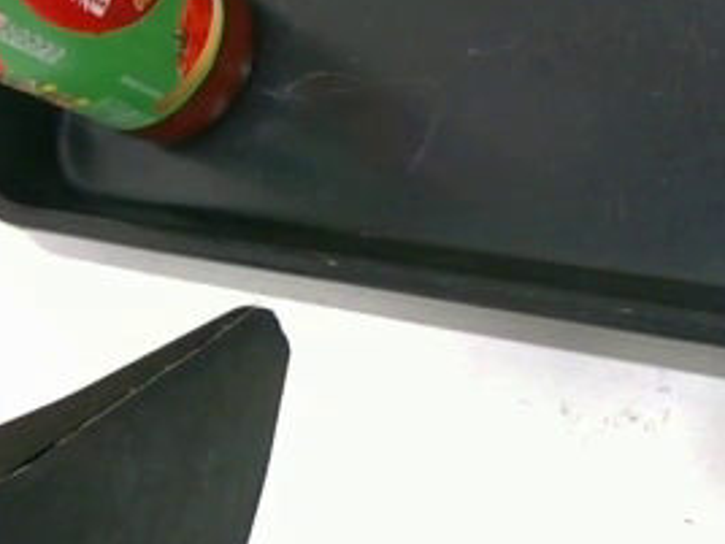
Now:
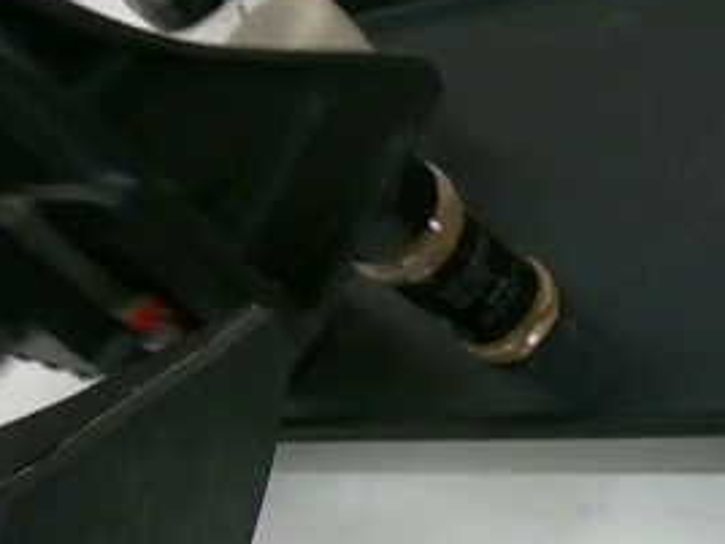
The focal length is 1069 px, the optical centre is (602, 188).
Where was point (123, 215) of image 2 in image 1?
moved
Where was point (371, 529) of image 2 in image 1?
[316, 385]
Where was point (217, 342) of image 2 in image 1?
on the gripper
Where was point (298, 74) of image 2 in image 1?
moved
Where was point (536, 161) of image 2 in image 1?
out of view
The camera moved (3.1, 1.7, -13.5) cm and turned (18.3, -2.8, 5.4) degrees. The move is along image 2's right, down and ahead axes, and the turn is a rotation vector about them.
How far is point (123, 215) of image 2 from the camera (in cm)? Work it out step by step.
Match in image 1: it moved, so can't triangulate
Depth ≈ 18.9 cm
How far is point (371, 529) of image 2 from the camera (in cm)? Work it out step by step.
Match in image 1: (316, 385)
Lens distortion: small
Without the rotation = (316, 385) rotated by (-18.3, 2.8, -5.4) degrees = (379, 797)
Parallax in y = 797 - 529 = 268 px
Pixels from centre = 797 - 188 = 609 px
Depth = (focal length × move down - pixels from centre × move ahead) / parallax = (1069 × 1.7 - 609 × (-13.5)) / 268 = (1817.3 - (-8221.5)) / 268 = 10038.8 / 268 = 37.5 cm
